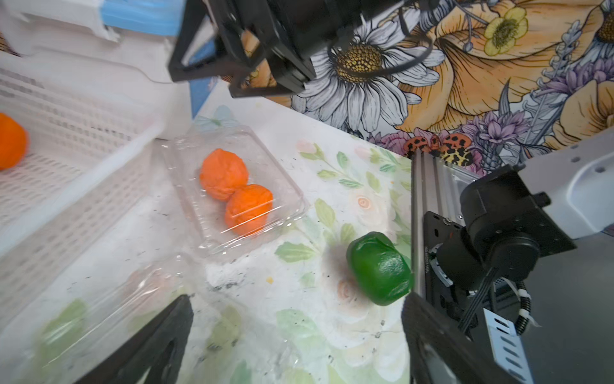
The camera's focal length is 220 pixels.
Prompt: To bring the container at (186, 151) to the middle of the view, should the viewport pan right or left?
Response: Left.

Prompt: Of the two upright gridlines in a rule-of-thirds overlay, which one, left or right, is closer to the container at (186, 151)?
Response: Left.

